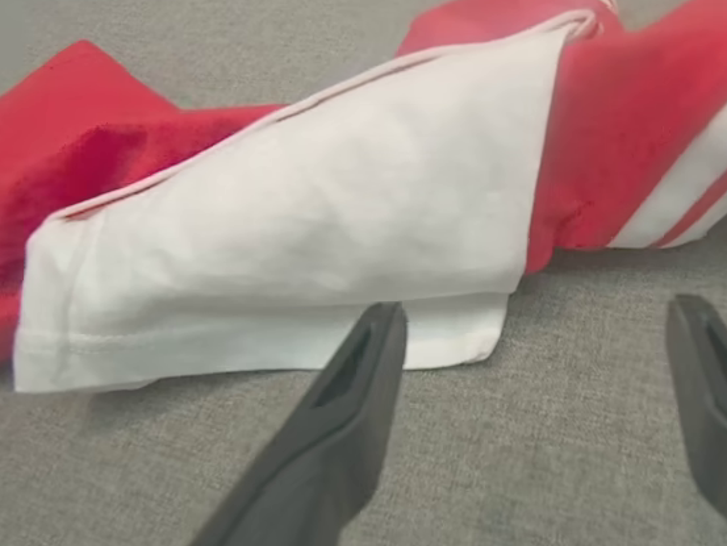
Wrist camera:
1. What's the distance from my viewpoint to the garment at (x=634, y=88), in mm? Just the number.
132
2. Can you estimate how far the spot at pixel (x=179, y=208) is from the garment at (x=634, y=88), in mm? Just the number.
110
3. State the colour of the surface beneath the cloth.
Grey
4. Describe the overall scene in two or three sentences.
A crumpled red and white piece of clothing lies on a grey, fabric-like surface. A broad white section stretches across the middle, with red cloth on both sides and white stripes at the right. Two dark gripper fingers reach in from the bottom and right edges.
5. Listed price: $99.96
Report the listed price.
$99.96
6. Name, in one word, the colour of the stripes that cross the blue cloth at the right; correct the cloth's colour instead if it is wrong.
Red
